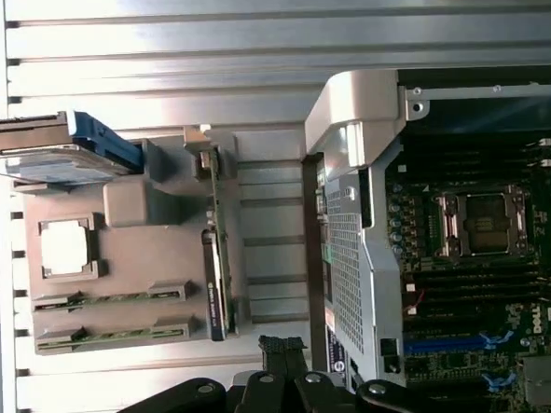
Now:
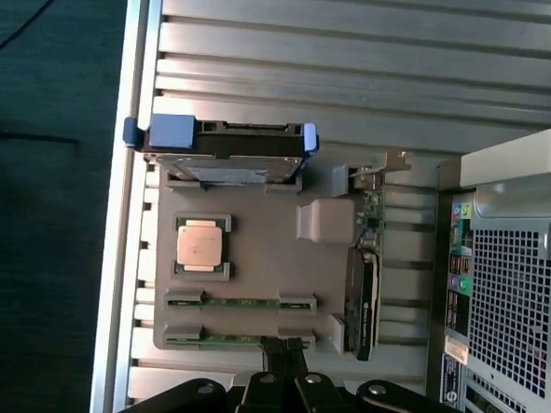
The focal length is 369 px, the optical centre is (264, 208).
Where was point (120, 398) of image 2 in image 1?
[10, 411]
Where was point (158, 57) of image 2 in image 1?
[8, 64]
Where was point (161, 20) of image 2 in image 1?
[7, 27]
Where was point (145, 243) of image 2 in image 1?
[21, 252]
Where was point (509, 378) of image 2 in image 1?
[350, 340]
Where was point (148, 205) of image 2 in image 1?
[19, 214]
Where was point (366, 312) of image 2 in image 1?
[212, 292]
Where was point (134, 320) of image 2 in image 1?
[15, 330]
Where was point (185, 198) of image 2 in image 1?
[47, 201]
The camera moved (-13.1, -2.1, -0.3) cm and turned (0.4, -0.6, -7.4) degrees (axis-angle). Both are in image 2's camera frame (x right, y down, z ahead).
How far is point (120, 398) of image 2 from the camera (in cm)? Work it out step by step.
Match in image 1: (10, 411)
Lens distortion: small
Corrected for the turn = (10, 411) rotated by (-0.4, 0.6, 7.4) degrees = (-9, 379)
Parallax in x = -9 - 120 = -129 px
Pixels from centre = -9 - 264 = -273 px
Depth = (focal length * move right - pixels from centre * move ahead) / parallax = (369 * (-13.1) - (-273) * (-0.3)) / (-129) = (-4833.9 - 81.9) / (-129) = -4915.8 / (-129) = 38.1 cm
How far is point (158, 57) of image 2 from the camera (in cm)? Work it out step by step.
Match in image 1: (8, 64)
Lens distortion: small
Corrected for the turn = (8, 64) rotated by (-0.4, 0.6, 7.4) degrees = (35, 37)
Parallax in x = 35 - 158 = -123 px
Pixels from centre = 35 - 264 = -229 px
Depth = (focal length * move right - pixels from centre * move ahead) / parallax = (369 * (-13.1) - (-229) * (-0.3)) / (-123) = (-4833.9 - 68.7) / (-123) = -4902.6 / (-123) = 39.9 cm
